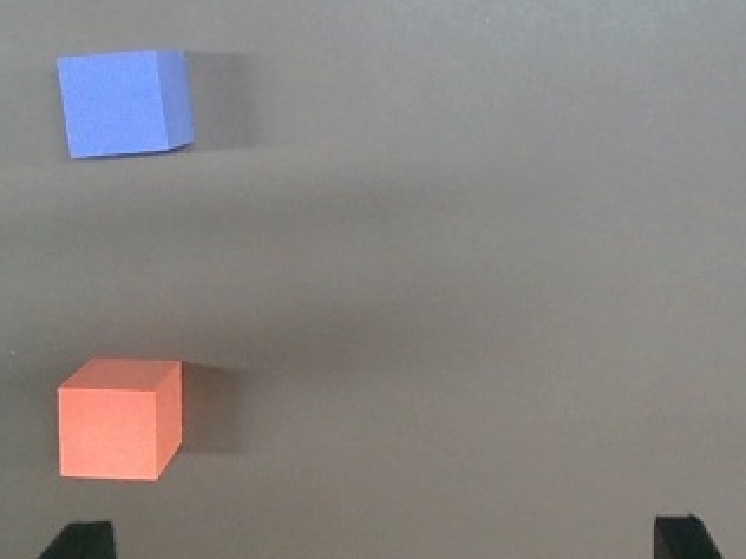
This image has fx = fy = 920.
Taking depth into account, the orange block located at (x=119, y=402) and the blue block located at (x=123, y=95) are 19 centimeters apart.
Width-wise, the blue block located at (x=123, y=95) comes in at 7 centimeters.
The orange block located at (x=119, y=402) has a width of 7 centimeters.
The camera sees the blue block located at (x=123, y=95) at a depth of 53 centimeters.
